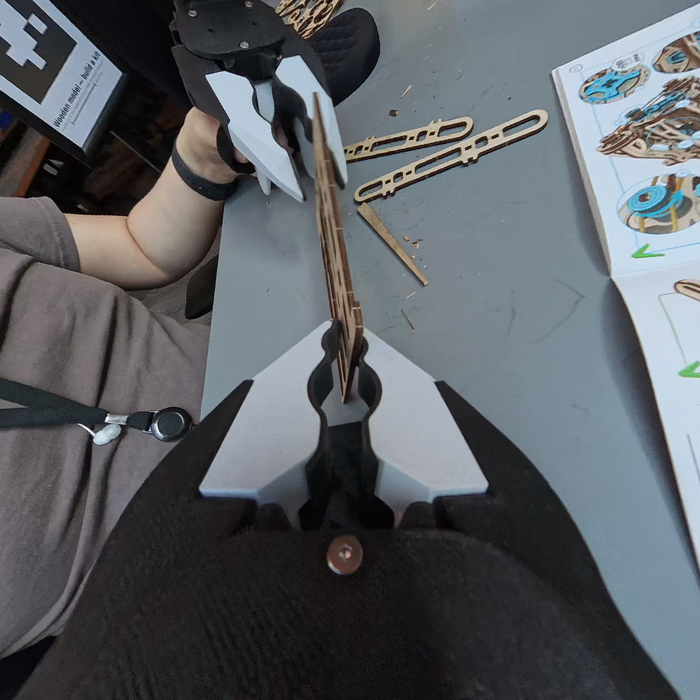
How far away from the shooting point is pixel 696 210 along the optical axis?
0.122 metres

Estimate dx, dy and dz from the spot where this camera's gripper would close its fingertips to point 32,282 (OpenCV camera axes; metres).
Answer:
(-0.308, -0.052, 0.133)

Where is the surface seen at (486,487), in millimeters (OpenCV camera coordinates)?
(30, 30, 65)

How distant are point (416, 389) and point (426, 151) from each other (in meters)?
0.208

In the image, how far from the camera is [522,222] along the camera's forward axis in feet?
0.540

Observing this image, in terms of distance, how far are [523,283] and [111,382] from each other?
0.344 metres

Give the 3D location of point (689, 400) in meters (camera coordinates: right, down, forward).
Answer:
(0.120, 0.018, 0.104)

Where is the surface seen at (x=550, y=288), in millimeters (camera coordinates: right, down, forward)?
(100, -31, 147)

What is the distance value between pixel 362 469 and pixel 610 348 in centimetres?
12.2

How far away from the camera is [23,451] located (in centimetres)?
22.1

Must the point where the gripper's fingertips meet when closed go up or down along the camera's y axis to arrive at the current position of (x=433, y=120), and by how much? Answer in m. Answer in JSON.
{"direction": "up", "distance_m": 0.159}

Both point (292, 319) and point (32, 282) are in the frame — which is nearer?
point (292, 319)

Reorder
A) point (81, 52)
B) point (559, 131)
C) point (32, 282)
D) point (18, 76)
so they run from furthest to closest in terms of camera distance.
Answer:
point (81, 52) → point (18, 76) → point (32, 282) → point (559, 131)

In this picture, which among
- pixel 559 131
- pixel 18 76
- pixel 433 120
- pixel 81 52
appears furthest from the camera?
pixel 81 52

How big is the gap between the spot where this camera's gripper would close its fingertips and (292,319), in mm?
88

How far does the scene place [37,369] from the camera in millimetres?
253

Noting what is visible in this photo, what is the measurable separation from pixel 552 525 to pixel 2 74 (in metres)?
0.922

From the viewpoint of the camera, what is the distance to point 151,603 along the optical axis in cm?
4.5

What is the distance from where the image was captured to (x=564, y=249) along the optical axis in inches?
5.88

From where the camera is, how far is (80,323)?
29.0cm

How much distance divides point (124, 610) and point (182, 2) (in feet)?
1.077

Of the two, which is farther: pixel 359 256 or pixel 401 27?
pixel 401 27

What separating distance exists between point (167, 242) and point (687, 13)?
0.479 m

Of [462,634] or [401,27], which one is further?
[401,27]

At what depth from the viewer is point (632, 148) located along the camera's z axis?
0.143m

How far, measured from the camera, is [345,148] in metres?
0.262

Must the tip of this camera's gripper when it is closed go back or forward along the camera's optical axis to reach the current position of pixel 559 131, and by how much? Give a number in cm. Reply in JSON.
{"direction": "forward", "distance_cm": 1.9}
